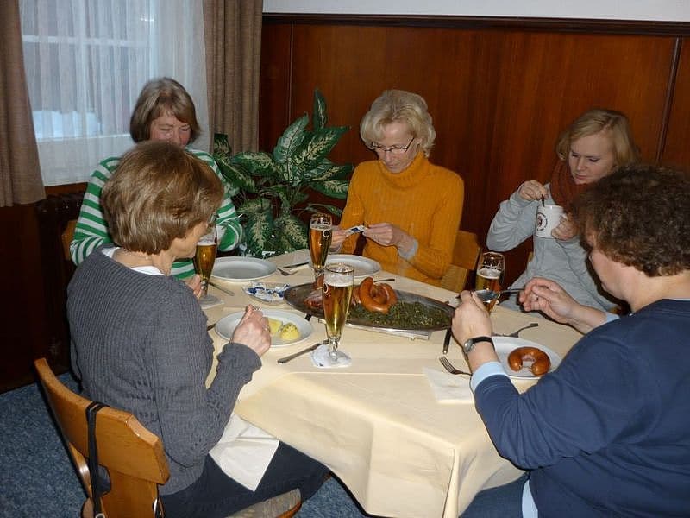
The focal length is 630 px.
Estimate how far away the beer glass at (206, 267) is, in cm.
186.4
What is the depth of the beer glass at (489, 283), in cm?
182.0
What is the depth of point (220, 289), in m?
2.02
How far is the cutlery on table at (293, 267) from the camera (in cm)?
227.0
